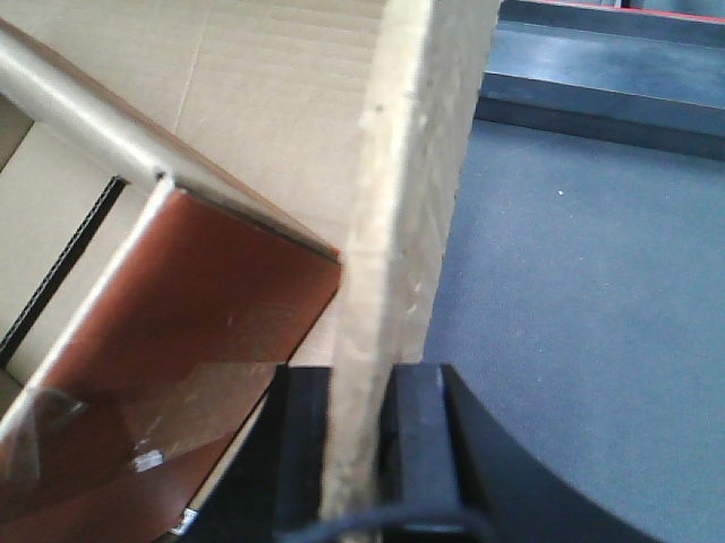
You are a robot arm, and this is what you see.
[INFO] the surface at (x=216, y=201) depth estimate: 6 in
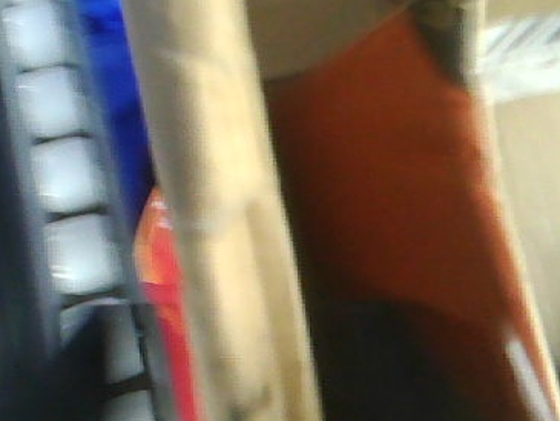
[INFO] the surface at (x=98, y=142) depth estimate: 12 in
